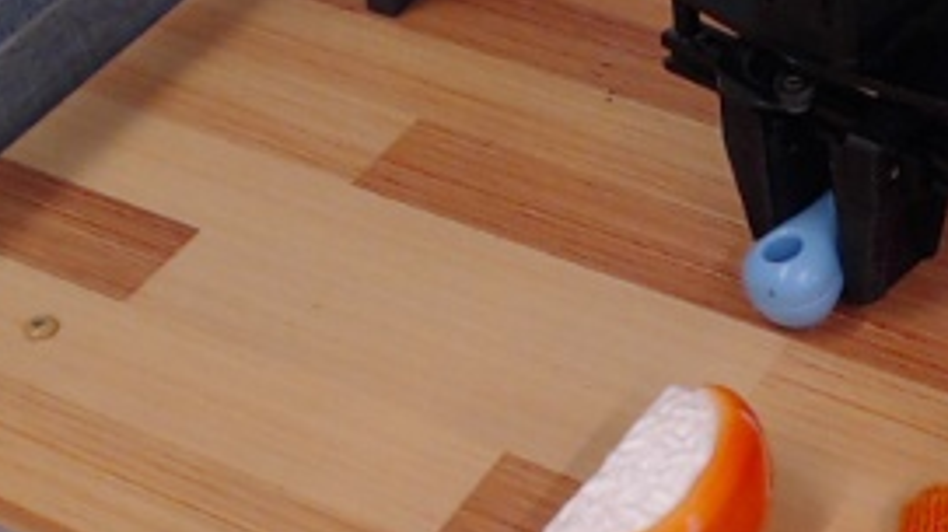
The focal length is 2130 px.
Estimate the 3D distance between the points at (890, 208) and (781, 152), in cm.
3.9
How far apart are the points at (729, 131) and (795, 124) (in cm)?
1.6
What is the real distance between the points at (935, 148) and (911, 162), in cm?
0.6
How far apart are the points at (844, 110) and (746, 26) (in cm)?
2.9
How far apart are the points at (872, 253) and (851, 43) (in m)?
0.054
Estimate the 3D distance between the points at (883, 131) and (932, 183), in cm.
1.7
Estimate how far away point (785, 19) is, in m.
0.458
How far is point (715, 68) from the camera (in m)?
0.484
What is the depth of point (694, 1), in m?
0.482
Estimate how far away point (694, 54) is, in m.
0.499
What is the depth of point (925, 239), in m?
0.502
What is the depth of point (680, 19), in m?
0.498
